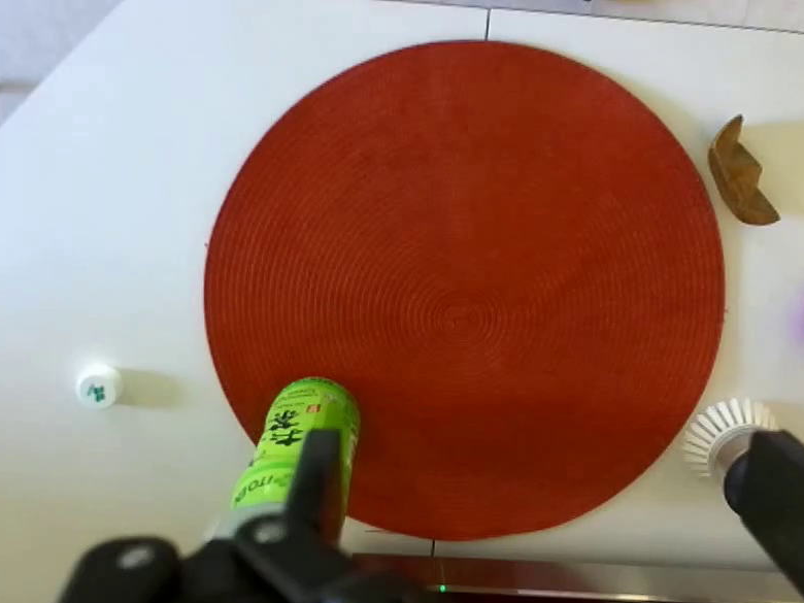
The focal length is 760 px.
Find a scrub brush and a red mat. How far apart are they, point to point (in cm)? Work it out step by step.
Scrub brush: pixel (727, 423), depth ≈ 56.8 cm
Red mat: pixel (464, 206), depth ≈ 52.4 cm
Gap in the image plane ≈ 25.3 cm
Depth gap = 56.8 - 52.4 = 4.4 cm
Total distance = √(gap in the image plane² + depth gap²) = √(25.3² + 4.4²) = 25.7 cm
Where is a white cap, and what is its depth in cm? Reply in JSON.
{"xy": [98, 387], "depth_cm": 56.3}
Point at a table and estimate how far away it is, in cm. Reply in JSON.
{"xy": [0, 516], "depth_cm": 61.9}
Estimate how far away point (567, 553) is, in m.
0.62
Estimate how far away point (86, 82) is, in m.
0.50
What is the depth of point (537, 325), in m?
0.55
